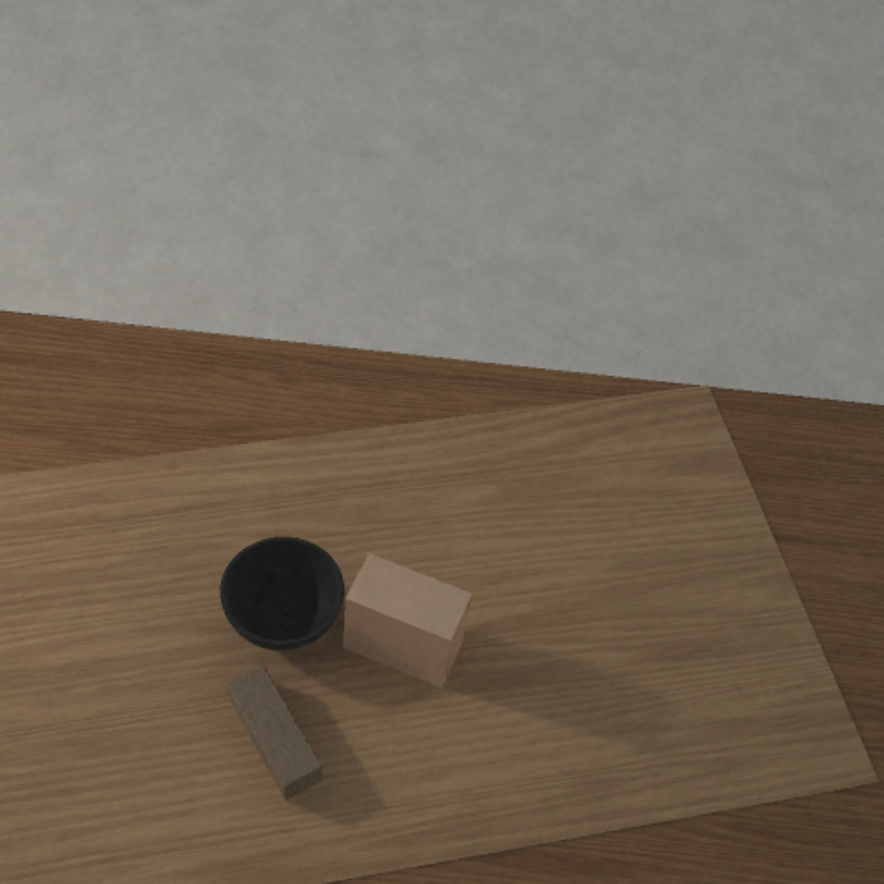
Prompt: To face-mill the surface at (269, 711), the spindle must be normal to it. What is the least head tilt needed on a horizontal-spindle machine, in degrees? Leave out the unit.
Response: 90

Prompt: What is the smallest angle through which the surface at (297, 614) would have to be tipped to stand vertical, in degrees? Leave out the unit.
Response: 90

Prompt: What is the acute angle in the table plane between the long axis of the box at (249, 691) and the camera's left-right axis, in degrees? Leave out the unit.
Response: 58

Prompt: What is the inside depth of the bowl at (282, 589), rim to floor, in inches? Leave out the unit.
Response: 1.6

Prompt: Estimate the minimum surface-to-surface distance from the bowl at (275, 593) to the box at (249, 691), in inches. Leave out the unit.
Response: 0.5

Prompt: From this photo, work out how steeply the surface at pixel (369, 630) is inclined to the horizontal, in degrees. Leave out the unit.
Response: 90

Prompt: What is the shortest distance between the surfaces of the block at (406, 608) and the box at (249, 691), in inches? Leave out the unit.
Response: 2.6

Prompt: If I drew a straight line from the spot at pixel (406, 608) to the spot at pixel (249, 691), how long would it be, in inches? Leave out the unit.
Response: 5.1

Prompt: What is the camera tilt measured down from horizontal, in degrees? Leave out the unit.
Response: 53

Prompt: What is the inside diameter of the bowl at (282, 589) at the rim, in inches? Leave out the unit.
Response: 3.4

